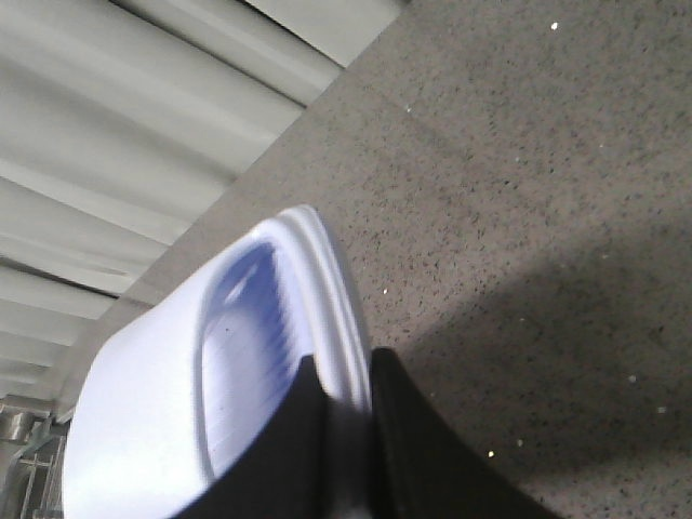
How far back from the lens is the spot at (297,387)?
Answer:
About 98 millimeters from the camera.
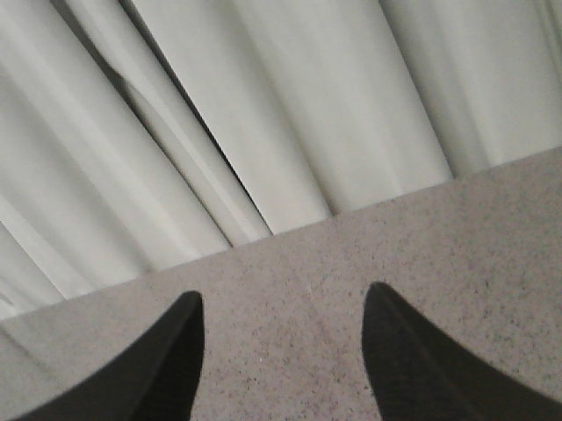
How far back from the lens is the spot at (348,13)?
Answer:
About 463 millimeters from the camera.
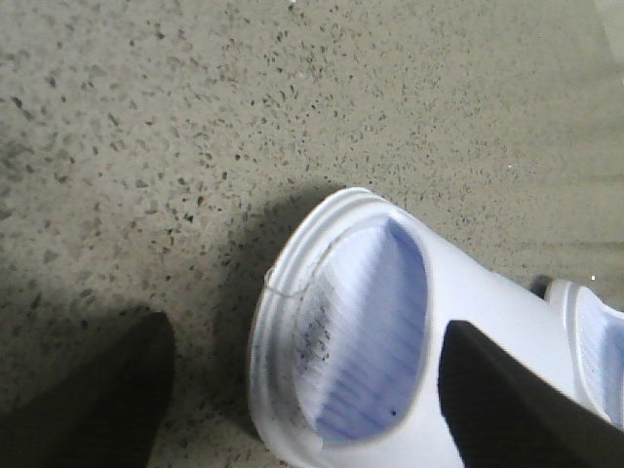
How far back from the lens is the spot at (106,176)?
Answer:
About 122 millimeters from the camera.
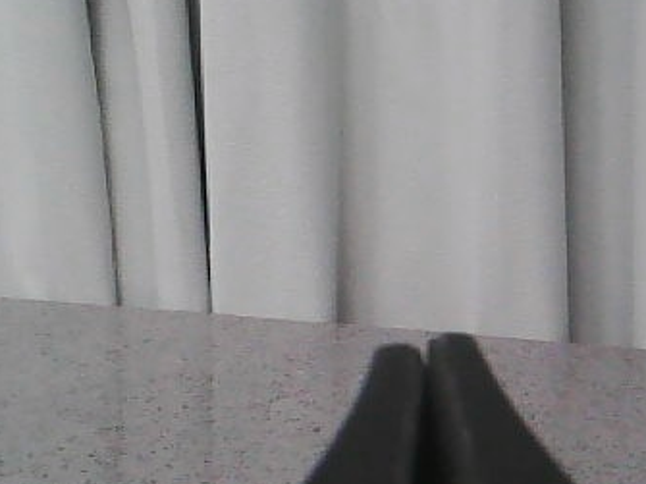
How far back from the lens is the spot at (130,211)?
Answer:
About 736 millimeters from the camera.
